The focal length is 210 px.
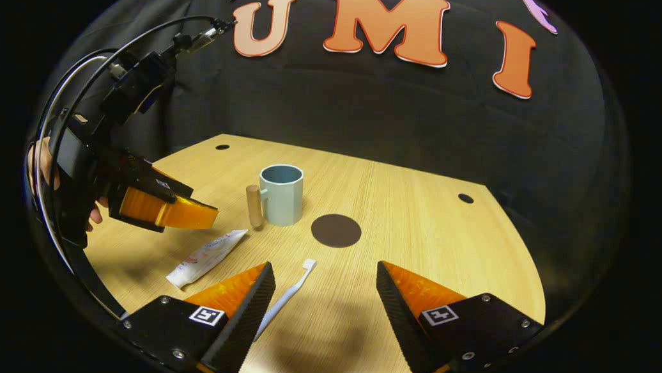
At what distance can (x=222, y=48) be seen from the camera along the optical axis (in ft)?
2.019

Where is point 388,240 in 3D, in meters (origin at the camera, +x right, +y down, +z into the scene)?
(0.104, 0.111, 0.347)

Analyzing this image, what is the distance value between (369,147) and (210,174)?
513 millimetres

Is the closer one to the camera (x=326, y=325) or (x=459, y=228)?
(x=326, y=325)

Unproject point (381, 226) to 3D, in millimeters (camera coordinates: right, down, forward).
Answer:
(97, 88, 383)

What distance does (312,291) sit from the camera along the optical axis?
9.60 inches

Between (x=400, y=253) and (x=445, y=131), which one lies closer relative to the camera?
(x=400, y=253)

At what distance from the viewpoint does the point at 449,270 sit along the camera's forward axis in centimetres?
28.4

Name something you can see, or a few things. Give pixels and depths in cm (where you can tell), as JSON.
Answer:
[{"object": "wooden desktop", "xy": [425, 242], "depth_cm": 34.6}, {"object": "cable", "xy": [105, 64]}, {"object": "white toothbrush", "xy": [286, 298]}, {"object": "dark round coaster", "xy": [335, 230], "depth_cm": 36.3}, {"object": "pale blue cup", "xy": [282, 194], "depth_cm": 31.9}, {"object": "white toothpaste tube", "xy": [206, 256]}]

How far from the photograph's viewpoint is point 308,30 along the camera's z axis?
0.481m

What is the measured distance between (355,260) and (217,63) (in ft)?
3.295

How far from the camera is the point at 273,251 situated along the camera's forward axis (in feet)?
0.992

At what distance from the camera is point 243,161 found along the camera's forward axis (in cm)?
60.5

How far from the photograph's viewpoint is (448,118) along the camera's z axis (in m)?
0.514

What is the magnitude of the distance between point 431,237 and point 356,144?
0.442 m

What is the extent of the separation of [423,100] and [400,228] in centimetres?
42.4

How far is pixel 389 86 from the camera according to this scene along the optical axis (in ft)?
1.716

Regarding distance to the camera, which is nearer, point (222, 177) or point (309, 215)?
point (309, 215)
